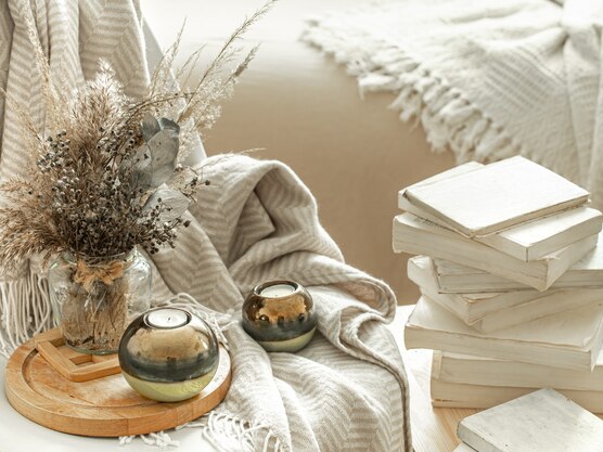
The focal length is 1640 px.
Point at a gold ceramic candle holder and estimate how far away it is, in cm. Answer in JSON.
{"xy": [280, 315], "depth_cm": 159.3}
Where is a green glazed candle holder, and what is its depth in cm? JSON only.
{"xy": [168, 354], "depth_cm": 145.6}
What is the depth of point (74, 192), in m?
1.44
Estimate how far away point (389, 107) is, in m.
2.28
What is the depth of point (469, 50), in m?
2.35
